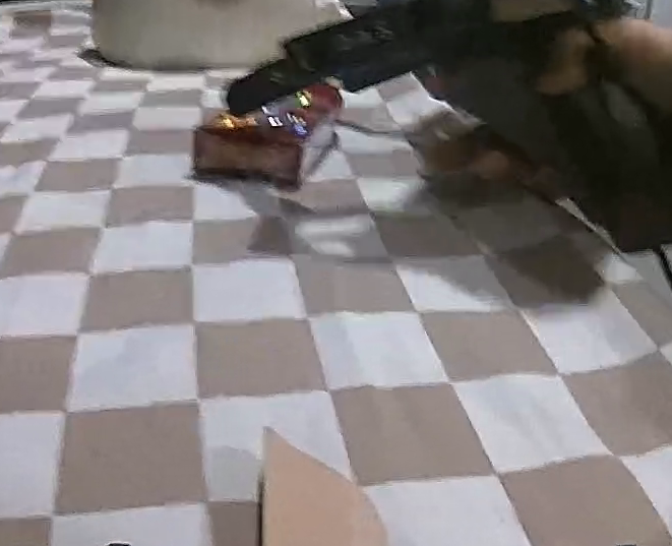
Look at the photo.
Looking at this photo, what's the depth of the spot at pixel (110,523)? Answer in a sentence.
=> It's 17 centimeters away.
Give me the depth of the spot at pixel (225,273). Tell me briefly.
=> Depth: 28 centimeters.
Report the depth value at the spot at pixel (72,402). Tell me briefly.
=> Depth: 21 centimeters.
Okay, the spot at pixel (226,193) versus the spot at pixel (18,79): which one's closer to the camera? Answer in a sentence.
=> It's the spot at pixel (226,193).
Measure how far the spot at pixel (226,193) and the spot at pixel (492,537) are from each other. Tell me briefly.
=> Around 22 centimeters.
the depth at the spot at pixel (492,537)? Answer in a sentence.
=> Its depth is about 17 centimeters.
Find the distance between the spot at pixel (18,79) and the spot at pixel (582,190). Answer in a sentence.
=> I get 40 centimeters.
How far into the scene is the spot at pixel (582,190), counting from the camera? Tell me briefly.
=> Roughly 31 centimeters from the viewpoint.
